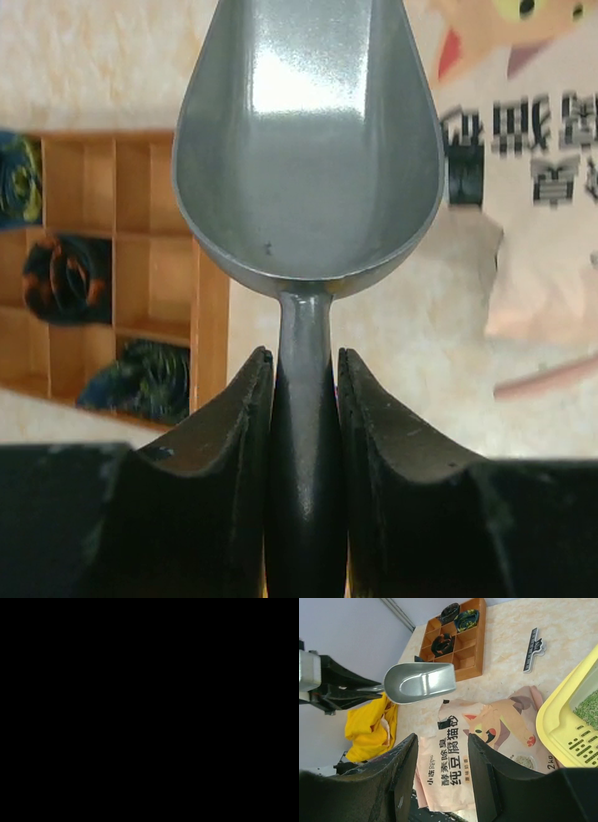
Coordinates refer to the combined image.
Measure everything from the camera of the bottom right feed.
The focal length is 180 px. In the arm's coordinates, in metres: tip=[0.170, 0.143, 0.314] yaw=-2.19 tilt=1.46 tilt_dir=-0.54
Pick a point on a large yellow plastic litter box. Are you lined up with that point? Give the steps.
Large yellow plastic litter box: at (561, 724)
Where the gripper would land if lowered vertically: (528, 789)
Error right in the picture ~ 0.091 m
Error up in the picture ~ 0.077 m
Picture right, in the arm's axes = (cos(yaw), sin(yaw)) = (cos(-2.19), sin(-2.19)) = (-0.580, -0.814)
Picture up, in the arm's axes = (-sin(yaw), cos(yaw)) = (0.814, -0.580)
Move = error right * picture right + error up * picture up = 0.091 * (-0.580, -0.814) + 0.077 * (0.814, -0.580) = (0.010, -0.119) m
Target = tip + move = (0.170, 0.143) + (0.010, -0.119) = (0.180, 0.024) m
Length of the move = sqrt(0.010**2 + (-0.119)**2) = 0.119 m
Lined up (within 0.02 m)? 0.119 >= 0.02, so no
